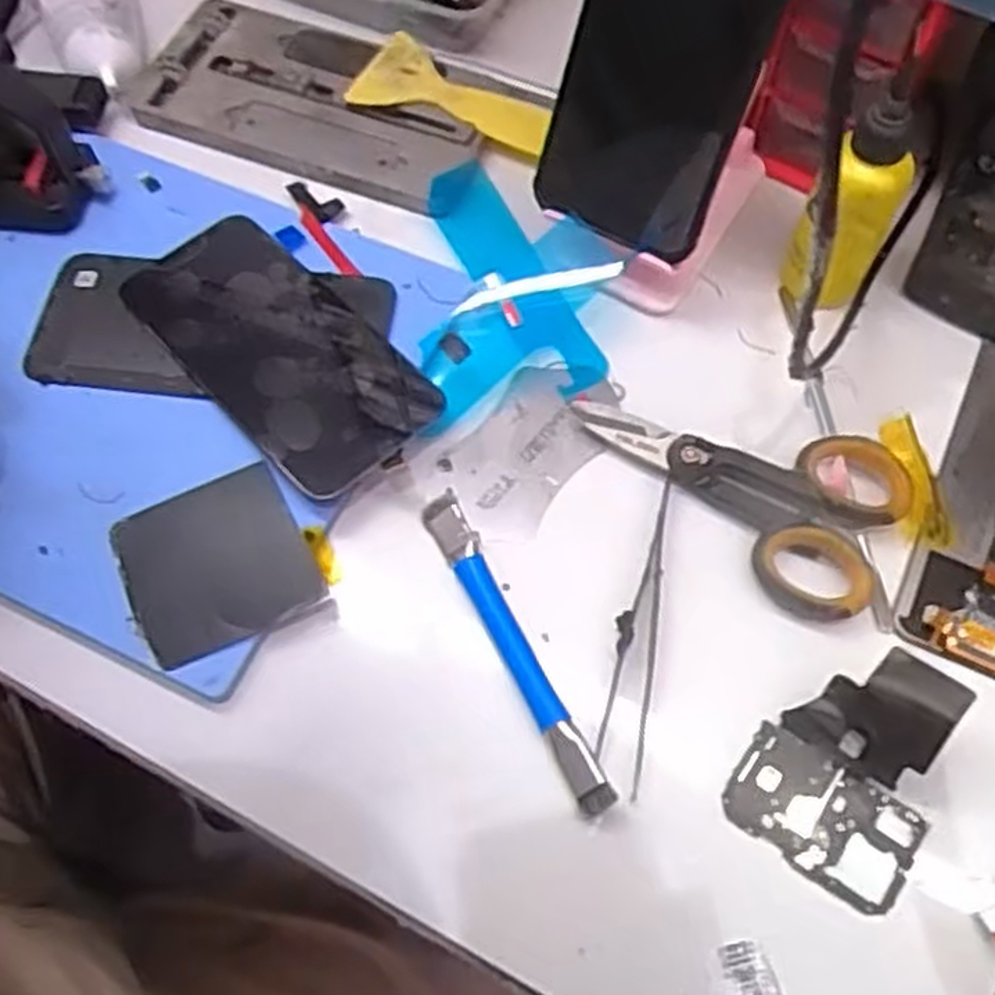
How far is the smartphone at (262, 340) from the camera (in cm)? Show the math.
Edge pixels: (187, 242), (390, 458)
Real span across the view ≈ 13.1 cm
Apparent span = sqrt((390 - 187)^2 + (458 - 242)^2) = 296 px
Focal length ≈ 1000 px
Distance = focal length * real span / apparent span = 1000 * 13.1 / 296 = 44.3 cm
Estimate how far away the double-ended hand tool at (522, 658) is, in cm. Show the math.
Edge pixels: (432, 499), (604, 810)
Real span across the view ≈ 13.7 cm
Apparent span = sqrt((604 - 432)^2 + (810 - 499)^2) = 355 px
Distance = focal length * real span / apparent span = 1000 * 13.7 / 355 = 38.6 cm
